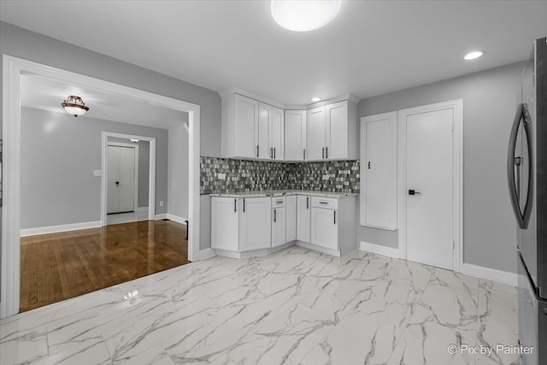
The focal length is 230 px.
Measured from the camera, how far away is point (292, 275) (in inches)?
104

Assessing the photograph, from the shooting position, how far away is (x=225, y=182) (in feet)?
11.6

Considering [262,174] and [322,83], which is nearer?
[322,83]

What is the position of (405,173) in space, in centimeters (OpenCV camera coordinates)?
(180, -13, 312)

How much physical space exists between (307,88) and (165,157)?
14.9ft

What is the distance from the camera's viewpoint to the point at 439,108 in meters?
2.85

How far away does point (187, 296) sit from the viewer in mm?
2154

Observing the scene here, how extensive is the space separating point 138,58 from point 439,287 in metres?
3.92

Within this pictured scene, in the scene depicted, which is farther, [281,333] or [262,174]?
[262,174]

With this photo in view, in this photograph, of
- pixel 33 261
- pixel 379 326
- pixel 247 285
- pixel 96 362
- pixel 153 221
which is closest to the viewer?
pixel 96 362

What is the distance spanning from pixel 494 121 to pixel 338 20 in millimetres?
2155

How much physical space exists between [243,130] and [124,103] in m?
2.30

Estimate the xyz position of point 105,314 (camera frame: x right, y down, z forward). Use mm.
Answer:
(-1358, 1072, 1852)

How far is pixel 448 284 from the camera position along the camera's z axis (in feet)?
7.97

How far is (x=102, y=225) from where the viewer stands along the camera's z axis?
5.05 meters

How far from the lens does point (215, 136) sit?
3.32 metres

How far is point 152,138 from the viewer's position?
19.1ft

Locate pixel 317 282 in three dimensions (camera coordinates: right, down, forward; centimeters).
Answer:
(47, 108, 246)

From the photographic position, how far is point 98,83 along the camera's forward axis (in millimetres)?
2277

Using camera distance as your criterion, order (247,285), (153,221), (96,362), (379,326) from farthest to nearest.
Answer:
(153,221), (247,285), (379,326), (96,362)

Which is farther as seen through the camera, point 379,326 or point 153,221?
point 153,221

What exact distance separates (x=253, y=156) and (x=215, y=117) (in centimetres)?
79

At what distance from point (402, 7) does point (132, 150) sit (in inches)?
302
